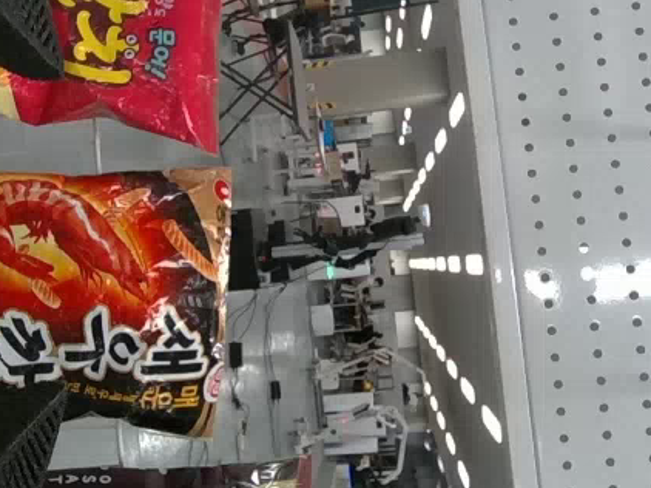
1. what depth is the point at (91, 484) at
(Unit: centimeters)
34.2 centimeters from the camera.
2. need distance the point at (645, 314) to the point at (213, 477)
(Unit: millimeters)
I'd say 274 millimeters.
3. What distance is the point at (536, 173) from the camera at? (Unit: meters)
0.376 meters or so.
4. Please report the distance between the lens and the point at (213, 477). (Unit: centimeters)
It's 35.9 centimeters away.
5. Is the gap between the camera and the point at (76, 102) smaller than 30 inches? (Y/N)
Y
